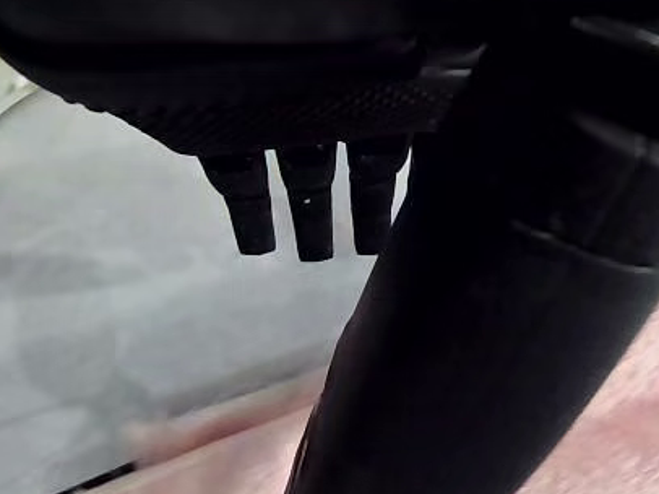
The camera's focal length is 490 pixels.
Question: From the spot at pixel 114,12, how far is the spot at pixel 167,114?
a: 0.035 m
b: 0.107 m
c: 0.061 m
d: 0.020 m
Answer: d: 0.020 m

Question: From the spot at pixel 359,389, how far is the spot at pixel 51,468?
a: 0.313 m
b: 0.155 m
Answer: a: 0.313 m

Question: From the spot at pixel 242,127, how far is the spot at pixel 469,441?
a: 0.036 m
b: 0.059 m
Answer: b: 0.059 m

Question: Pick the farther one: the spot at pixel 51,468 or the spot at pixel 359,389.
a: the spot at pixel 51,468
b: the spot at pixel 359,389
Answer: a: the spot at pixel 51,468

Question: Compared with the spot at pixel 142,337, is the spot at pixel 167,114 closer to the camera?
a: Yes
b: No
Answer: a: Yes

Question: Quick one: depth of the spot at pixel 469,441?
a: 0.062 m
b: 0.044 m
c: 0.021 m
d: 0.030 m
Answer: a: 0.062 m

